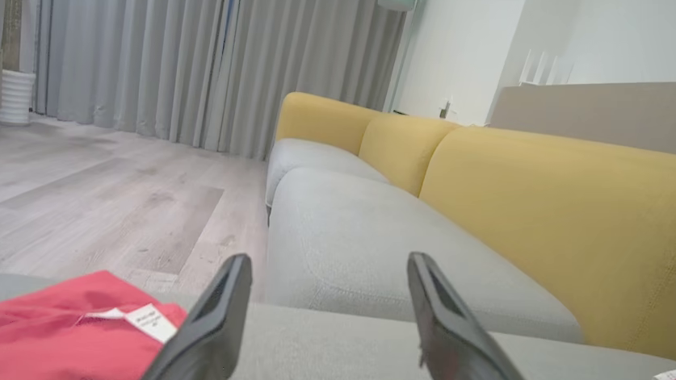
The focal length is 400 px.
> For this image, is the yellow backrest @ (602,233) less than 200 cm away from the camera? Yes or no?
Yes.
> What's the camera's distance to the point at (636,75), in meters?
Estimated at 1.52 m.
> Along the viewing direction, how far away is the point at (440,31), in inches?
Around 110 in.
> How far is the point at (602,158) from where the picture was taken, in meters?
Roughly 0.90 m.
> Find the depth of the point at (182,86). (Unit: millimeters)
Estimated at 3486 mm.
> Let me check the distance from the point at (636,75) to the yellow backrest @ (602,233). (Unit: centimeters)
My estimate is 106 cm.
